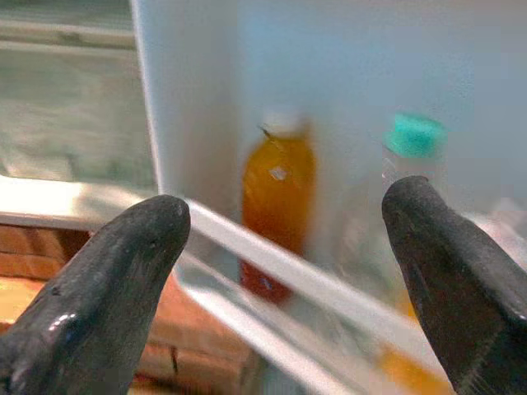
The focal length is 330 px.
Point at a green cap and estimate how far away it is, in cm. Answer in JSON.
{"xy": [416, 136], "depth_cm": 16.2}
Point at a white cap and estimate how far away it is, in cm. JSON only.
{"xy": [282, 121], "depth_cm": 23.0}
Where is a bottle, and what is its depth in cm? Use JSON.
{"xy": [278, 176], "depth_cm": 24.7}
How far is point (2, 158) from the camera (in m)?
0.559
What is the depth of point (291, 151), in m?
0.239
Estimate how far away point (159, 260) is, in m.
0.081
